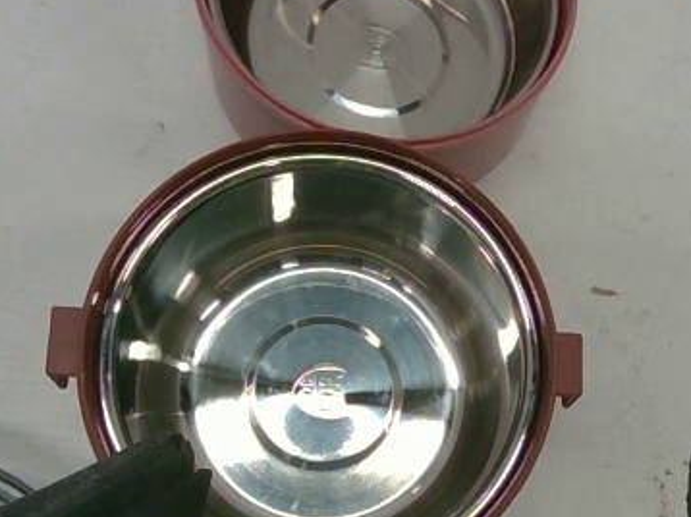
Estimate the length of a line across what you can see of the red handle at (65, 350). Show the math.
Real size ≈ 2.3 cm
Edge pixels: (63, 387), (68, 308)
Size in pixels = √((68 - 63)² + (387 - 308)²) = 79 px
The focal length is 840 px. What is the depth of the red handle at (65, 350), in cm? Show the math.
Distance = focal length × real size / size in pixels = 840 × 2.3 / 79 = 24.5 cm
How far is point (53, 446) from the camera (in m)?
0.32
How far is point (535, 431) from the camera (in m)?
0.26
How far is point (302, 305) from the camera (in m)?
0.31
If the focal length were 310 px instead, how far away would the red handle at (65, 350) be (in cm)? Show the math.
Distance = focal length × real size / size in pixels = 310 × 2.3 / 79 = 9.0 cm
